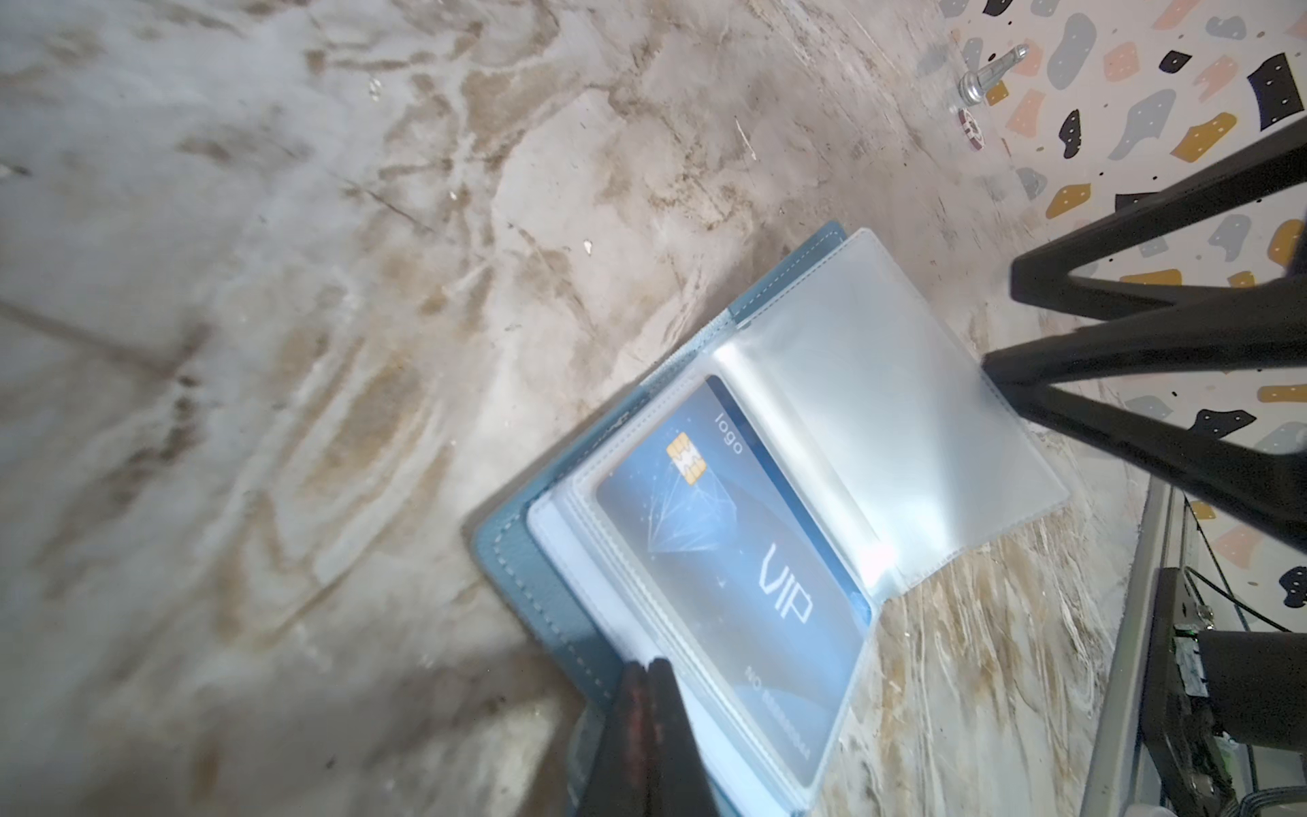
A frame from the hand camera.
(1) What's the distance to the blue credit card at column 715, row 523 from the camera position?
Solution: 113 millimetres
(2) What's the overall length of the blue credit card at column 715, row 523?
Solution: 83 millimetres
